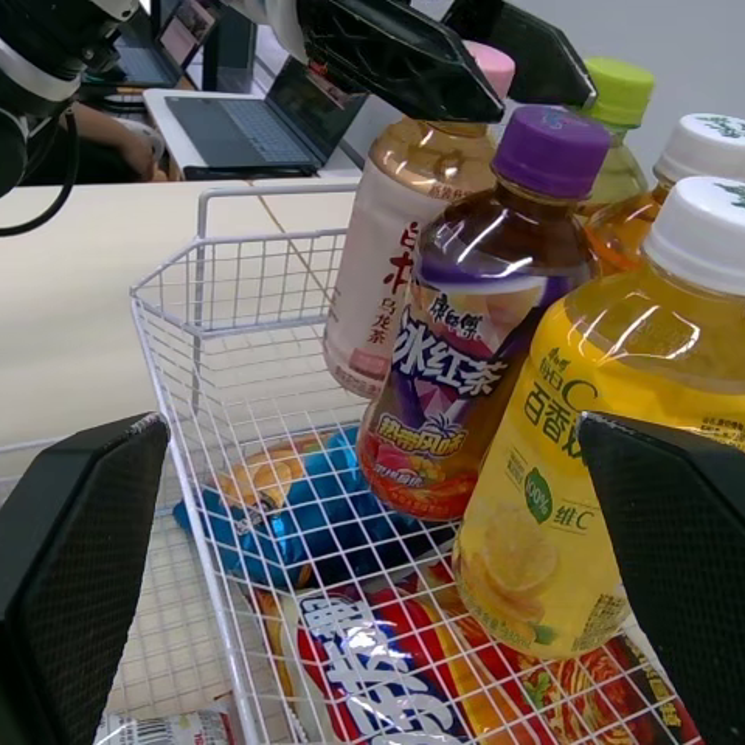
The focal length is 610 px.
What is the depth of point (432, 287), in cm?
19.4
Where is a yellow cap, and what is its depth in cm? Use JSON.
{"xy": [626, 81], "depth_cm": 22.6}
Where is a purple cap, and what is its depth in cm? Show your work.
Pixel: (553, 151)
Edges: (503, 133), (598, 169)
Span in the image = √((598 − 503)² + (169 − 133)²) = 102 px
True span ≈ 2.9 cm
Depth = focal length × true span / span in the image = 610 × 2.9 / 102 = 17.3 cm
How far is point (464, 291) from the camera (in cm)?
18.7
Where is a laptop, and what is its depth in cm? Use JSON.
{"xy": [291, 131], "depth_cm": 119.8}
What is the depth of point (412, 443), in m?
0.232
